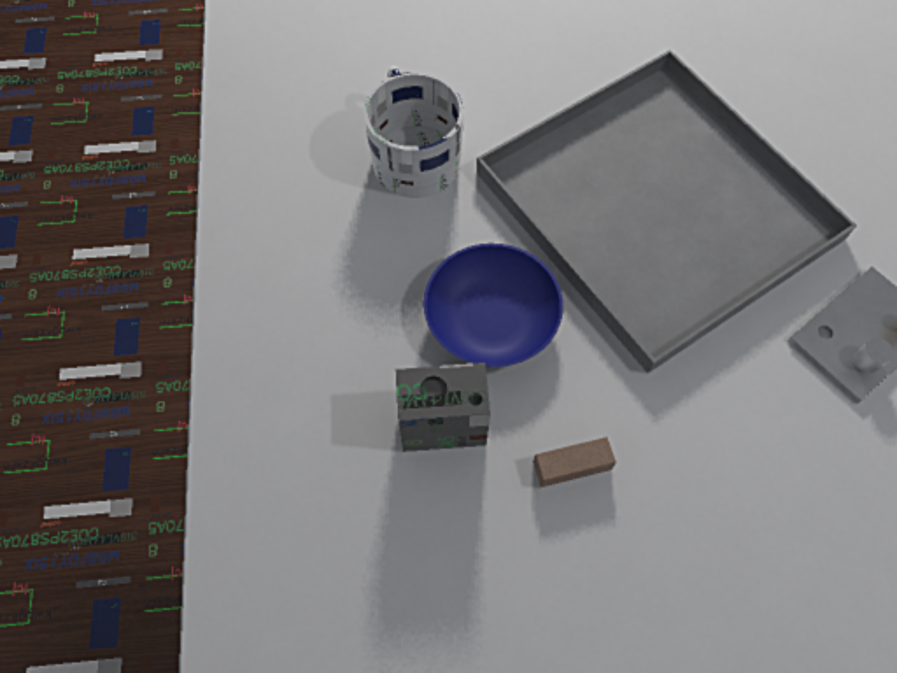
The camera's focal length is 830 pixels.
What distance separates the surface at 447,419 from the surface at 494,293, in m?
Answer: 0.170
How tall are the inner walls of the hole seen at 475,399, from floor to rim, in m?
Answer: 0.007
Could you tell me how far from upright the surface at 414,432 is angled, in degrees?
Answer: 0
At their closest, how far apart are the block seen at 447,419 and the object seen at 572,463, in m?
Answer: 0.042
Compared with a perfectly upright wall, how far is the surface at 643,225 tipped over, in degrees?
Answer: 90
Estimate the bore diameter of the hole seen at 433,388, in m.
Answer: 0.022
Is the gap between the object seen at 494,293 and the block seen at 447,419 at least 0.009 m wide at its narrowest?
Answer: Yes
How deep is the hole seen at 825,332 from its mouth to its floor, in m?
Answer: 0.005
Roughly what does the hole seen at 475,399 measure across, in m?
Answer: 0.011
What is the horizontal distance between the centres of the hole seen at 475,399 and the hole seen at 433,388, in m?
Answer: 0.034
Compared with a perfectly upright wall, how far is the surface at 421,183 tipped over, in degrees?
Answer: 3
